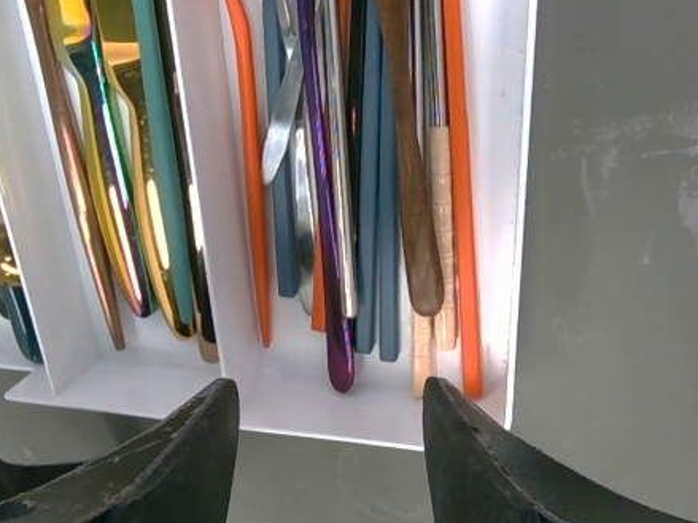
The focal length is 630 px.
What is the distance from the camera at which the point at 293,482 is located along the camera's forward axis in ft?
0.925

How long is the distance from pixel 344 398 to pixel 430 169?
0.094m

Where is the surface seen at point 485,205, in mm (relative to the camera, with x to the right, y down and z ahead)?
(46, -18, 212)

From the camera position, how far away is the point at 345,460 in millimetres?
269

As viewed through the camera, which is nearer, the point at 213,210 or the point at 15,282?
the point at 213,210

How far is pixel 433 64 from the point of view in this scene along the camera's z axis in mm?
195

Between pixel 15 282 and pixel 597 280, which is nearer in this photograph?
pixel 597 280

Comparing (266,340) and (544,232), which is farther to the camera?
(266,340)

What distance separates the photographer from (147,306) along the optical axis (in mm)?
254

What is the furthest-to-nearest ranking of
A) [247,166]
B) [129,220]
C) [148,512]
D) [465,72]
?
[129,220]
[247,166]
[465,72]
[148,512]

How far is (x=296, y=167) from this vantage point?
219mm

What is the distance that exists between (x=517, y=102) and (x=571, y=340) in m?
0.087

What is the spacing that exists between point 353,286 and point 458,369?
53 mm

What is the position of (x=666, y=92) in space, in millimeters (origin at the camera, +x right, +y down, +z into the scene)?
(96, -50, 190)

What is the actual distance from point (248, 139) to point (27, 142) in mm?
88

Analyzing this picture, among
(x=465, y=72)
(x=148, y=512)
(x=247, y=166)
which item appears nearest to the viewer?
(x=148, y=512)

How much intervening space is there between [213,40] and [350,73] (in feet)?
0.152

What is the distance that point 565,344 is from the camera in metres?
0.225

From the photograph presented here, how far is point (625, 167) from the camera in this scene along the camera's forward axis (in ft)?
0.657

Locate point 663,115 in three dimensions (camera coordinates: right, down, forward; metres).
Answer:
(0.096, -0.044, 0.193)

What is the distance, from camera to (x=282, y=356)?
0.827 feet

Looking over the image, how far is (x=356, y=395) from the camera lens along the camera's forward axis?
0.241 metres
